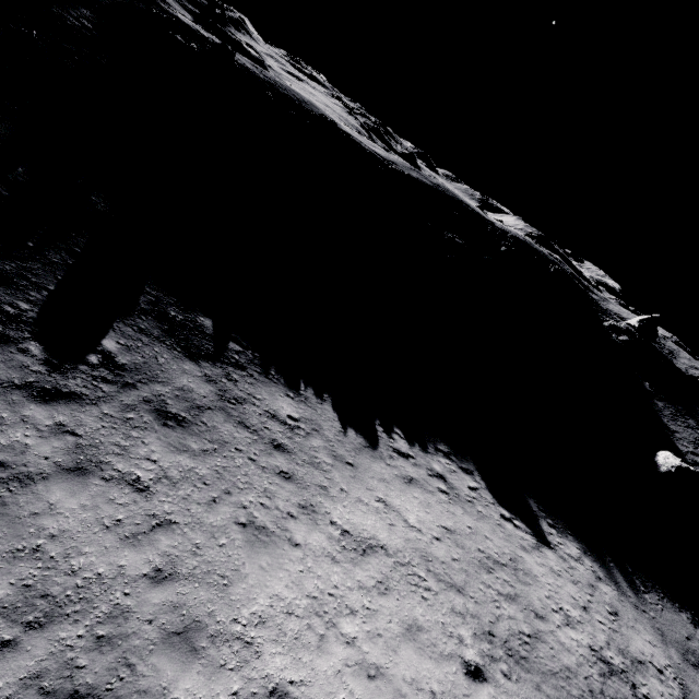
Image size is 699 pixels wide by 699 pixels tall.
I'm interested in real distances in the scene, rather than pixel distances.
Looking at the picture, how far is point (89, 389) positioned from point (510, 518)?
16971 millimetres

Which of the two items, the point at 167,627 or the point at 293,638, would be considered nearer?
the point at 167,627

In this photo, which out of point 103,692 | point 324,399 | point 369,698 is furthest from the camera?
point 324,399

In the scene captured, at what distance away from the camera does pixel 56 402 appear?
338 inches

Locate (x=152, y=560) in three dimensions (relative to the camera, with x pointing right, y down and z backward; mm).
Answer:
(-4197, 4500, -7441)

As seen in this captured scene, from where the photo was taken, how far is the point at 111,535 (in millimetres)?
7359

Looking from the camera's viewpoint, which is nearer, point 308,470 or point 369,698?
point 369,698

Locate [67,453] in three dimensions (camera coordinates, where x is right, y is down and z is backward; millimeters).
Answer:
(-6428, 2375, -7957)

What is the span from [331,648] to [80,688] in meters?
4.80

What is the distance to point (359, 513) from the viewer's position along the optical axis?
446 inches

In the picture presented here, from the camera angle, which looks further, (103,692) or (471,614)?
(471,614)

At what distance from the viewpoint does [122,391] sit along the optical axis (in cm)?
977

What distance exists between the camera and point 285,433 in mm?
11977

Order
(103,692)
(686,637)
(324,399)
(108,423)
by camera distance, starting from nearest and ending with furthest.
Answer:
(103,692)
(108,423)
(324,399)
(686,637)

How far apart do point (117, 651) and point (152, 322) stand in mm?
8817

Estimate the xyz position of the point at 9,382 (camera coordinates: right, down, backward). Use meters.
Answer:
(-8.02, 0.79, -8.24)

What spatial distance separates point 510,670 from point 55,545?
12.1 meters

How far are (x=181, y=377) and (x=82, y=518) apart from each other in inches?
185

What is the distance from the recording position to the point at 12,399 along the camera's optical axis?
26.5 feet

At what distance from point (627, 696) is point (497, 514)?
21.2ft

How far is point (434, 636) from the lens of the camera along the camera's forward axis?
955cm

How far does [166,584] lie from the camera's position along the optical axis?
7.29 metres

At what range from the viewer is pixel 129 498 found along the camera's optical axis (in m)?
8.02
